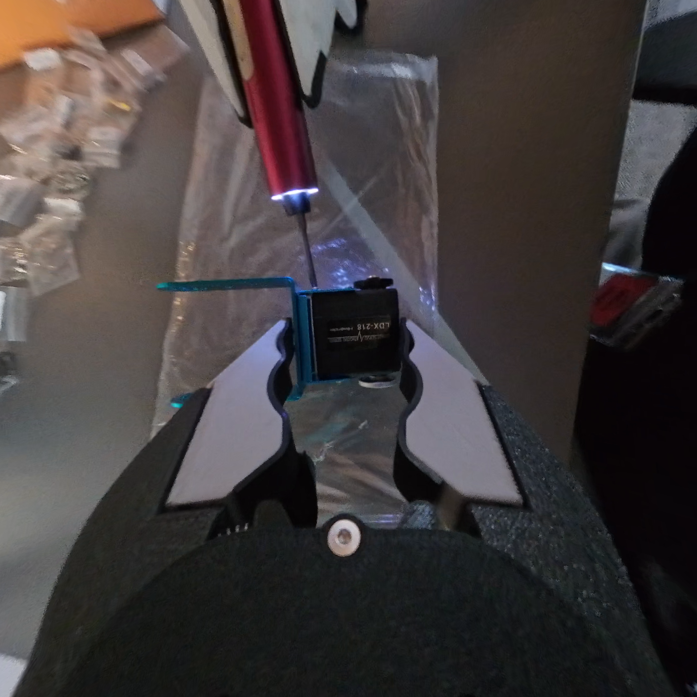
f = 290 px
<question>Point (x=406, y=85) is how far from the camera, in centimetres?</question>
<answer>Approx. 19.2 cm</answer>
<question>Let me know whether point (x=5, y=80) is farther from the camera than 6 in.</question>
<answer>Yes</answer>
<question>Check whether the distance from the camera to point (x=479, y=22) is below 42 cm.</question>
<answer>Yes</answer>
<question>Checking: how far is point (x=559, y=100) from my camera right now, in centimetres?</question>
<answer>Approx. 17.1 cm</answer>
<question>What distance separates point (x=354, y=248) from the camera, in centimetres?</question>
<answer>Approx. 18.2 cm</answer>
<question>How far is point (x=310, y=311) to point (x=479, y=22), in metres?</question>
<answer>Approx. 0.226 m</answer>
